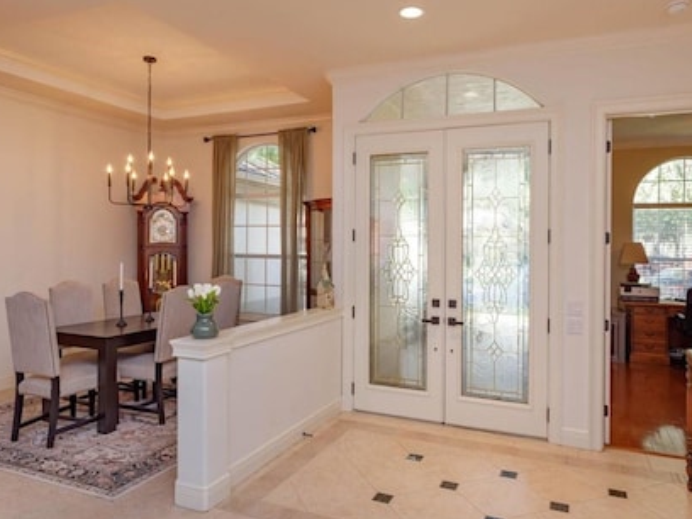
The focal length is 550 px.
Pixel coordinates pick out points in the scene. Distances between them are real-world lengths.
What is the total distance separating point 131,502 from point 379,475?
1476 mm

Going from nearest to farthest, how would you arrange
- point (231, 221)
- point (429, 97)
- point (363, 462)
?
point (363, 462)
point (429, 97)
point (231, 221)

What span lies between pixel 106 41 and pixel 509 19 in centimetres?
332

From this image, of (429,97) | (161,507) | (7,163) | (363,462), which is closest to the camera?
(161,507)

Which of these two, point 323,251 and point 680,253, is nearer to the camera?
point 323,251

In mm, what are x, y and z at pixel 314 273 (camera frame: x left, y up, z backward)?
(333, -156, -5879)

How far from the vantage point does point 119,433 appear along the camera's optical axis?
427cm

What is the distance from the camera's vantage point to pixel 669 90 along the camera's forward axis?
3.70 meters

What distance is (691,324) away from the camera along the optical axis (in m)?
6.29

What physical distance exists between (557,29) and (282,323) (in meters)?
2.78

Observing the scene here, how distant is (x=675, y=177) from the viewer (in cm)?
743

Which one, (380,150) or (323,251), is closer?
(380,150)

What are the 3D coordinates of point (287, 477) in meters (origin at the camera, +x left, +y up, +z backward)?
(0.37, -1.38, -3.45)

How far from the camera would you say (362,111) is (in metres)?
4.64

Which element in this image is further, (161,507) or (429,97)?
(429,97)

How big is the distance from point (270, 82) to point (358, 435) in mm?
3645

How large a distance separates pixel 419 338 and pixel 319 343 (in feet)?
2.73

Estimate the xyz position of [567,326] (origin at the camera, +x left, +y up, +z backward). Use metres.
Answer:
(-1.62, -0.49, -3.96)

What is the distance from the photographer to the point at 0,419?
15.1 ft

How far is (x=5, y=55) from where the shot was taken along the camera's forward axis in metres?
5.02

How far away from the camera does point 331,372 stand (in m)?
4.60

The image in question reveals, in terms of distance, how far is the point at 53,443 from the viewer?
399 centimetres

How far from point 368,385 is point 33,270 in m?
3.80
